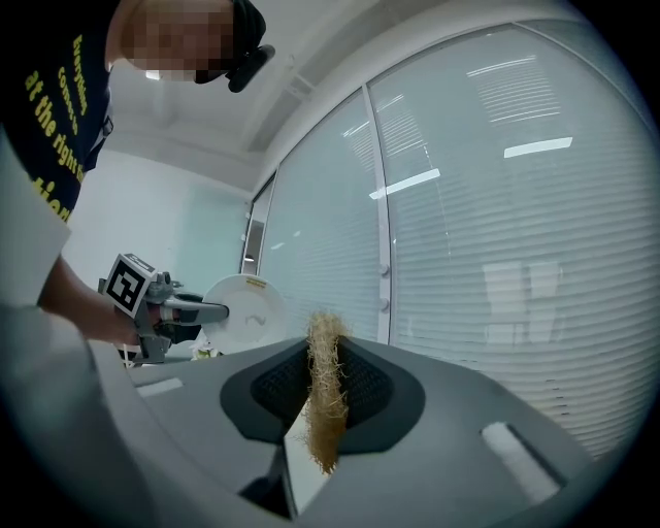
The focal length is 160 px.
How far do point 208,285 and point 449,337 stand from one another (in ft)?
7.426

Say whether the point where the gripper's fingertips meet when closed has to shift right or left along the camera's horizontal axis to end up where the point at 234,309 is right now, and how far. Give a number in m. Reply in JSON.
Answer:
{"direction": "left", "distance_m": 0.152}

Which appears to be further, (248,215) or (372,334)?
(248,215)

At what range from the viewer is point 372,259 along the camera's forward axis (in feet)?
1.612

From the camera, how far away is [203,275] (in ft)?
5.364

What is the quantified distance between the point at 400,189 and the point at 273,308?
1.622ft

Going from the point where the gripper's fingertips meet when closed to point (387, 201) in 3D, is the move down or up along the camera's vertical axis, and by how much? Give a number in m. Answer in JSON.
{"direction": "up", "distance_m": 0.241}

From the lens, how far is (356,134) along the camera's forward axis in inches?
26.05

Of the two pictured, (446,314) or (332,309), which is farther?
(332,309)

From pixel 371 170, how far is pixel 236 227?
6.767 feet

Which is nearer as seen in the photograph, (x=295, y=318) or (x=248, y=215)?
(x=295, y=318)

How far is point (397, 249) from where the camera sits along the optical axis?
1.407ft

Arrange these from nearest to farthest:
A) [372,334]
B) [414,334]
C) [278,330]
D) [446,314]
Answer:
[278,330] → [446,314] → [414,334] → [372,334]

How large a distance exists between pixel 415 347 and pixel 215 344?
0.443 m

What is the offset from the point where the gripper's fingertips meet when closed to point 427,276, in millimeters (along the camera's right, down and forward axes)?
(260, -9, 248)

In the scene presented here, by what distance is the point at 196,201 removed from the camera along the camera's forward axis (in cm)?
161.7

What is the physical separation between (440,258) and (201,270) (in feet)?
7.438

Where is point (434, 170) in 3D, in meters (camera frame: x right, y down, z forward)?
(0.317, -0.265, 0.371)

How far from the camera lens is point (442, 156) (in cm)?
35.2

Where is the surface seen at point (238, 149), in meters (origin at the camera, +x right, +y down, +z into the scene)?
(-1.531, -1.904, 2.116)

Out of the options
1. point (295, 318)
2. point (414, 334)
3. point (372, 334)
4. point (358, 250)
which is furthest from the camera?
point (295, 318)

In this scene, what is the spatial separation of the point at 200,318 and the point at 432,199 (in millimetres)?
579

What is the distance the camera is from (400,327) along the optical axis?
0.377 meters

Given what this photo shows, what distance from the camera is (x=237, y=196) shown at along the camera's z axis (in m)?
2.038

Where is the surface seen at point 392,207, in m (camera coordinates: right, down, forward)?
(0.206, -0.167, 0.463)

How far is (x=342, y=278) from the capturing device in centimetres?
57.1

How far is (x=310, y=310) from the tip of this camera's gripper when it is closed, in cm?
59.3
